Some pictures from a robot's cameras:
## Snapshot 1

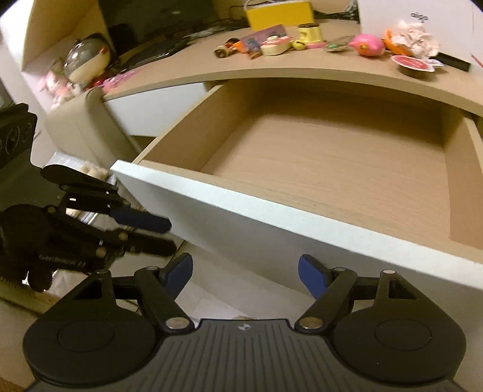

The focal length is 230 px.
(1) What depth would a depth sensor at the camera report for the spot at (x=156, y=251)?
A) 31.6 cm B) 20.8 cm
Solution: B
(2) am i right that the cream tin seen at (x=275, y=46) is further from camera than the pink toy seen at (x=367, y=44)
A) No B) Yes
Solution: B
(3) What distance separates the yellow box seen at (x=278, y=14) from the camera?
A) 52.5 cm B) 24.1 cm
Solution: A
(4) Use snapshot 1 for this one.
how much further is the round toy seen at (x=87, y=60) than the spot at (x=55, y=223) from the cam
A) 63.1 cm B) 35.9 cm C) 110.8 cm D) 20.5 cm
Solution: A
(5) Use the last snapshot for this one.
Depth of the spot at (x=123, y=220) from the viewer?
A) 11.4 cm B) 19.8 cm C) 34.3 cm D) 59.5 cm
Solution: B
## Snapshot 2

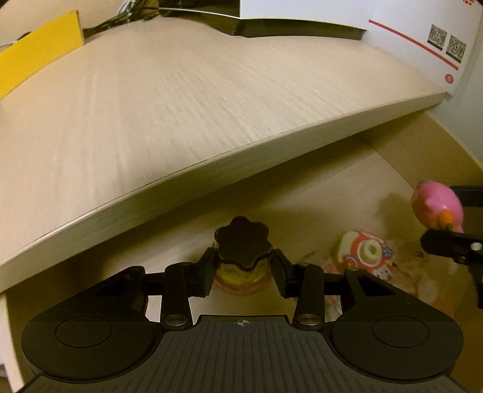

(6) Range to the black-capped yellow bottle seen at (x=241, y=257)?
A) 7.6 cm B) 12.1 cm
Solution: B
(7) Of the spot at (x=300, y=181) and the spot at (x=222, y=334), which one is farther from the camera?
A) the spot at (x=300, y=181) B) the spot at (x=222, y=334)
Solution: A
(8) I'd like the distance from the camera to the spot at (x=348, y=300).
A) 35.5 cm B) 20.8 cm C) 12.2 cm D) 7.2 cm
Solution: D
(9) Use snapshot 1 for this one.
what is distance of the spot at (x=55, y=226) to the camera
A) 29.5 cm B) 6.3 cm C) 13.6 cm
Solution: C
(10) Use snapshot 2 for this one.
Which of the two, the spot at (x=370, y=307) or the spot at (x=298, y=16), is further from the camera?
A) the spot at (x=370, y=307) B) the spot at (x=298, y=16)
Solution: B
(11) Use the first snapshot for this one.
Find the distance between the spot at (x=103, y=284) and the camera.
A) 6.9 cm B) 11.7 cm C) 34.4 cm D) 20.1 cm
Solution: A
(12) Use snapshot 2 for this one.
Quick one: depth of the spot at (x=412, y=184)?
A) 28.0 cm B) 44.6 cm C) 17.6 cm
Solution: A
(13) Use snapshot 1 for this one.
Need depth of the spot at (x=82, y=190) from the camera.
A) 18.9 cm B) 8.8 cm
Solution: A
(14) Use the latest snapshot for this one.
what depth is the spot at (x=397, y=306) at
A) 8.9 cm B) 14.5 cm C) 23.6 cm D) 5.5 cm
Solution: D
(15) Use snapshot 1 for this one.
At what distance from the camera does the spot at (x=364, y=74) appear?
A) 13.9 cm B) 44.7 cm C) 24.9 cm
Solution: C
